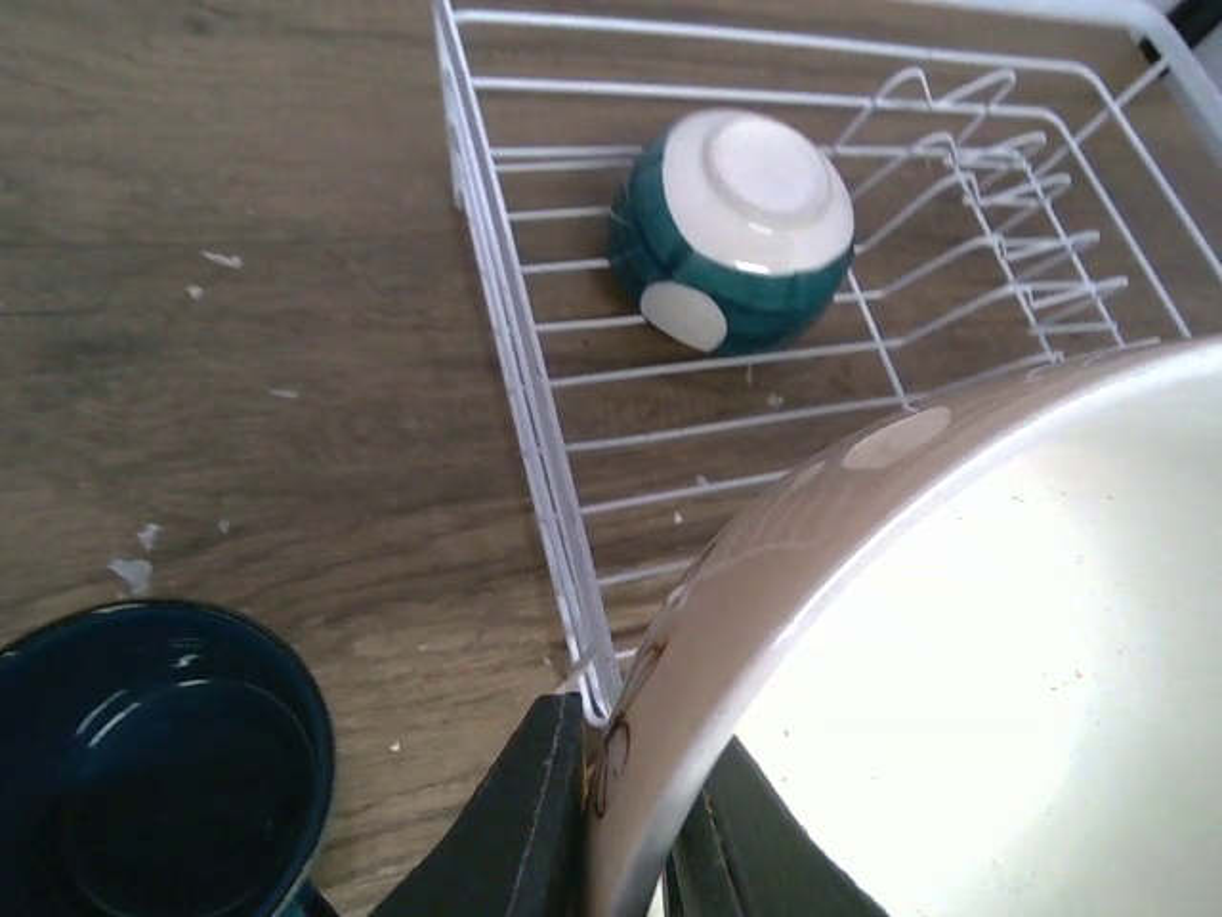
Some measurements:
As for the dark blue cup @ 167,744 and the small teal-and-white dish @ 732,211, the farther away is the small teal-and-white dish.
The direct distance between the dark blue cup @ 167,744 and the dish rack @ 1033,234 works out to 55.1 cm.
